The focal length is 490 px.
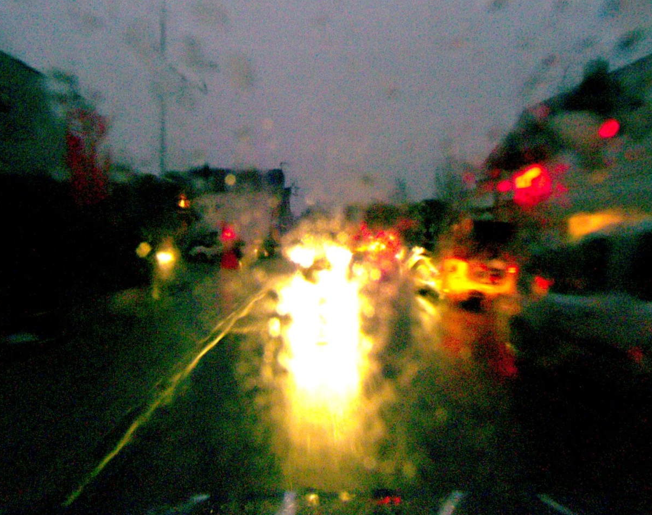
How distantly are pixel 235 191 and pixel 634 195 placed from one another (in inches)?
1470

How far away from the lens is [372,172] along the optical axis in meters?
48.7

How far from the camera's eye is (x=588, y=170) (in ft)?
61.3

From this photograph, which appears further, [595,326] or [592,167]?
[592,167]

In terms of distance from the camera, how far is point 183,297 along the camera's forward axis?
14245 millimetres

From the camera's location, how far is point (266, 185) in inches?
1897

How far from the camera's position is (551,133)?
98.3ft

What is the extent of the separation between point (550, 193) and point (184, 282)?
51.8ft

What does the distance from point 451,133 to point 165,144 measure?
16338 millimetres

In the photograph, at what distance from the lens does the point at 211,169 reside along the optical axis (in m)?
50.8

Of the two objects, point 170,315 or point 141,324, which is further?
point 170,315

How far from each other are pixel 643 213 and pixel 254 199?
122 ft

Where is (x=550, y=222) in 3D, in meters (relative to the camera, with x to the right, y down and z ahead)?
(9.46, -1.51, 21.92)

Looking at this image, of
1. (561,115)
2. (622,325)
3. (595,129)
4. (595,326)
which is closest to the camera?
(622,325)

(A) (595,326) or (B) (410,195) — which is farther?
(B) (410,195)

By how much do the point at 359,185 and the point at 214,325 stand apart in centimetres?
4059

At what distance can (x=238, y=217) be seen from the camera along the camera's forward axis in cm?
4742

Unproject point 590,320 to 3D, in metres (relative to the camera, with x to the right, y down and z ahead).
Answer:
(2.25, 0.55, 4.47)

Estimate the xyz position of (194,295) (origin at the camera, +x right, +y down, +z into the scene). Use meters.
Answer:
(-4.08, 1.16, 14.77)

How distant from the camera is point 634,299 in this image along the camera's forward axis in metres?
4.15

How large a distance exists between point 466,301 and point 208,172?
41991 mm

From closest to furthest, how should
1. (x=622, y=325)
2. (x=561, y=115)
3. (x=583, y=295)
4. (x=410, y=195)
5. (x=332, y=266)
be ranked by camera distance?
(x=622, y=325) < (x=583, y=295) < (x=332, y=266) < (x=561, y=115) < (x=410, y=195)

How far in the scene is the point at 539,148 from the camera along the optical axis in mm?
29548
